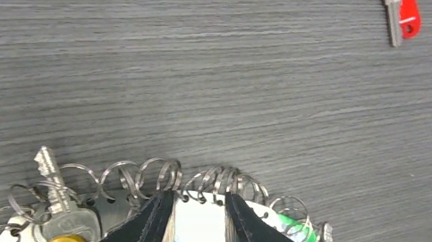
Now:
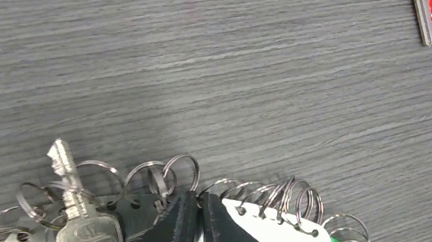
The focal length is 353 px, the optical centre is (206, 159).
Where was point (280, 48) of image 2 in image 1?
[276, 34]
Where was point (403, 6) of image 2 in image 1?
[378, 12]
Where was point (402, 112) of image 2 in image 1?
[370, 98]
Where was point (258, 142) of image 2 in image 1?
[251, 108]
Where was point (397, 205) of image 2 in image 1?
[359, 174]
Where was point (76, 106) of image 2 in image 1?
[107, 60]
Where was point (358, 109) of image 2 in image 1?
[334, 91]
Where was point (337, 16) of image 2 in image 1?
[324, 13]
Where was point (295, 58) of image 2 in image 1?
[287, 43]
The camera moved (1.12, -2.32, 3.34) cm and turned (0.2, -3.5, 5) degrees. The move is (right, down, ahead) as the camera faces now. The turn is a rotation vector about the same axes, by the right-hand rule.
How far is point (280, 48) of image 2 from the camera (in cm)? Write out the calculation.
Same point in image 1: (276, 34)
Lens distortion: small
Without the rotation = (276, 34) rotated by (-0.2, 3.5, -5) degrees = (287, 27)
Disparity in y = 27 - 48 = -21 px
Pixels from centre = 27 - 159 = -132 px
Depth = (focal length * move down - pixels from centre * move ahead) / disparity = (353 * (-2.32) - (-132) * 3.34) / (-21) = (-818.96 - (-440.88)) / (-21) = -378.08 / (-21) = 18.0 cm
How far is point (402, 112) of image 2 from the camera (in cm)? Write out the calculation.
Same point in image 1: (370, 98)
Lens distortion: small
Without the rotation = (370, 98) rotated by (-0.2, 3.5, -5) degrees = (391, 82)
Disparity in y = 82 - 112 = -30 px
Pixels from centre = 82 - 159 = -77 px
Depth = (focal length * move down - pixels from centre * move ahead) / disparity = (353 * (-2.32) - (-77) * 3.34) / (-30) = (-818.96 - (-257.18)) / (-30) = -561.78 / (-30) = 18.7 cm
